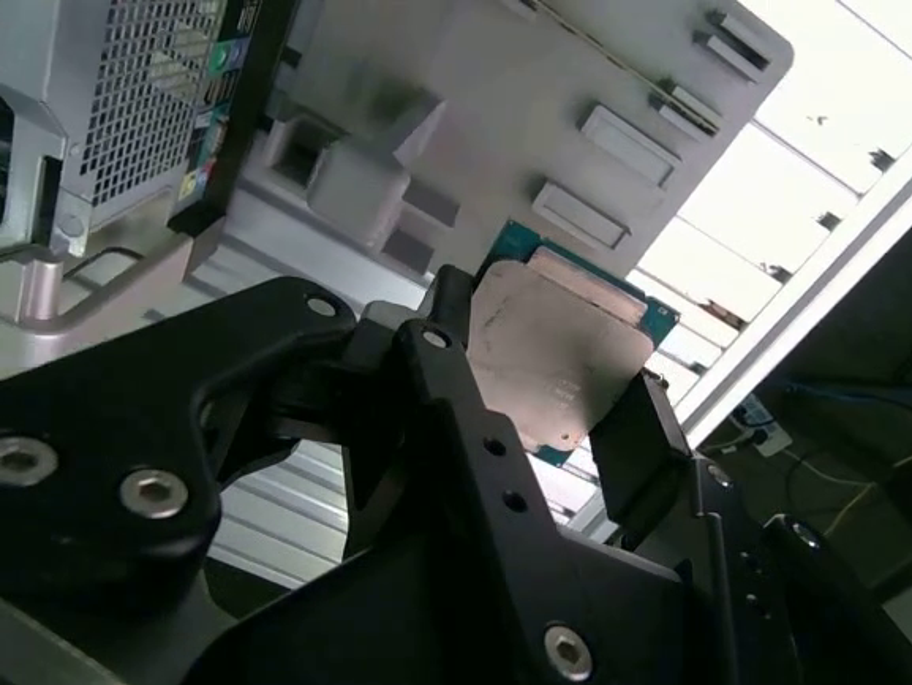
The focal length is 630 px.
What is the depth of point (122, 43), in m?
0.21
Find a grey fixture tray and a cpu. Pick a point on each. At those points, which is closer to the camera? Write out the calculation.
Grey fixture tray: pixel (473, 95), depth: about 33.2 cm
Cpu: pixel (553, 342), depth: about 14.5 cm
Depths: 14.5 < 33.2
Closer to the camera: cpu
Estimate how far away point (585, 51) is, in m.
0.32
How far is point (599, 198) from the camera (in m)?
0.36
